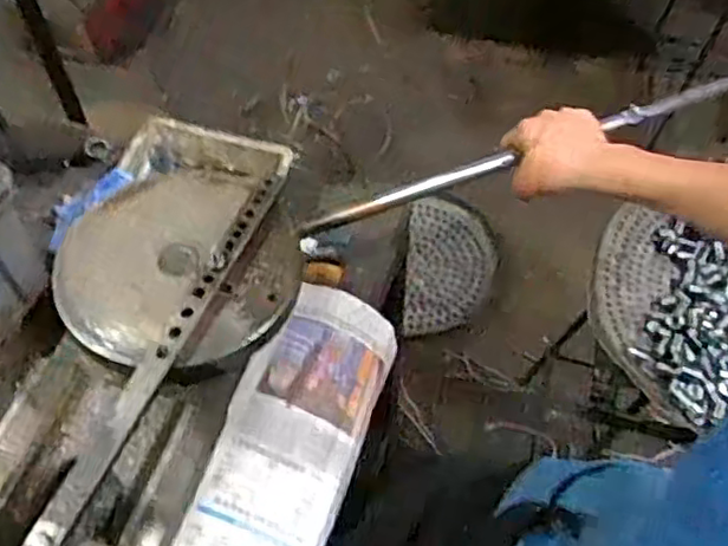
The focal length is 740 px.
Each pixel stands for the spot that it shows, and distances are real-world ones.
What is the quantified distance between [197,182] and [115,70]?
155.9cm

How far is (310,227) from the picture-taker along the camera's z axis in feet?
2.036

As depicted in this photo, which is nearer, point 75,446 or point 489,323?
point 75,446

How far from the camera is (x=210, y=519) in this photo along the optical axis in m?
0.584

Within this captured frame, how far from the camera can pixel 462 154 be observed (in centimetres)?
198.9

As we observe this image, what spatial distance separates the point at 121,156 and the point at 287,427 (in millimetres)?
398

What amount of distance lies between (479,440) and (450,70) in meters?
1.076

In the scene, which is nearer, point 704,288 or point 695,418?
point 695,418

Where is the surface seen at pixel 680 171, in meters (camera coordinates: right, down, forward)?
(0.251, -0.080, 0.585)

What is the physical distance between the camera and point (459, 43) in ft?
6.721

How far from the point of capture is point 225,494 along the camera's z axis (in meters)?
0.595

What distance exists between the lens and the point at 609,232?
84.9 centimetres

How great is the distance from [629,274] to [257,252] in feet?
1.466

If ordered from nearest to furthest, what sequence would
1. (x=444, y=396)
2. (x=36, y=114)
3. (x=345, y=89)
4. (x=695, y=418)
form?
(x=695, y=418), (x=444, y=396), (x=345, y=89), (x=36, y=114)

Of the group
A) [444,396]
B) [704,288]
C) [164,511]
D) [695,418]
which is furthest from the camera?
[444,396]

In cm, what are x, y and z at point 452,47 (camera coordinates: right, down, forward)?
(24.7, -63.1, 206.0)

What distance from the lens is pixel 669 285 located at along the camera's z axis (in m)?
0.819

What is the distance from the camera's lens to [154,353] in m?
0.534

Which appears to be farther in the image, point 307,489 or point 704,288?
point 704,288

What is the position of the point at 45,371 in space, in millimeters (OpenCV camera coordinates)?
(-237, 73, 552)

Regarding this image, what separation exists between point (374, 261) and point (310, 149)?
1130 mm

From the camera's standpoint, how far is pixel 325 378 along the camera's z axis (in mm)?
662

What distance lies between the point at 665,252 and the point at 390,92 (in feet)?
4.128
